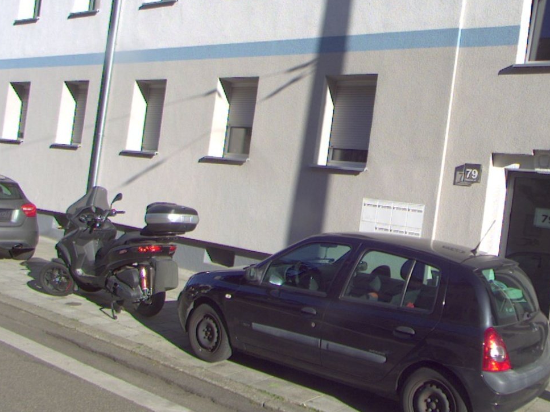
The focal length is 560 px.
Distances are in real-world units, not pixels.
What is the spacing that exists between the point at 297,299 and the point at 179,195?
7.02 m

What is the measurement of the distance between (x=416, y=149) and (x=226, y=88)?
4.49 metres

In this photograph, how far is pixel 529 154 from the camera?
7115mm

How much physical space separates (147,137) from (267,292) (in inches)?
332

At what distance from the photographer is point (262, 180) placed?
1011cm

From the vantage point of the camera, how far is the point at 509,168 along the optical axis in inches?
294

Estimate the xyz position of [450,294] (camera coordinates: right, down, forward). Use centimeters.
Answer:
(133, 65, 409)

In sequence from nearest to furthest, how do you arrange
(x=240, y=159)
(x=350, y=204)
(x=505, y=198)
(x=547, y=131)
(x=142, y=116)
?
(x=547, y=131) < (x=505, y=198) < (x=350, y=204) < (x=240, y=159) < (x=142, y=116)

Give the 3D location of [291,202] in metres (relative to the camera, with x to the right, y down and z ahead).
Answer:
(0.31, -0.06, 9.61)

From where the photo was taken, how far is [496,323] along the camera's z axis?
12.6 ft

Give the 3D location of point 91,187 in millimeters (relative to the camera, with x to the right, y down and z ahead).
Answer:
(-4002, -388, 13433)

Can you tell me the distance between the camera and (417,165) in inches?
319

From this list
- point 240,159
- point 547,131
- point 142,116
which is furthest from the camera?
point 142,116

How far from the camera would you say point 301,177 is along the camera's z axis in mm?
9531

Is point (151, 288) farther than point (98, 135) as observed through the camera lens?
No

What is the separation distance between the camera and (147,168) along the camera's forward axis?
39.9 ft

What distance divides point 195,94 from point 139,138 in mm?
2122

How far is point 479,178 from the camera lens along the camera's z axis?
7577 millimetres

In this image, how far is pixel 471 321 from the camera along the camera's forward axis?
12.9 feet

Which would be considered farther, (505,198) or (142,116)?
(142,116)

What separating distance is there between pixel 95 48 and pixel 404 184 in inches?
342

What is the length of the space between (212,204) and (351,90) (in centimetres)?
337

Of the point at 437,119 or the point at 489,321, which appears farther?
the point at 437,119
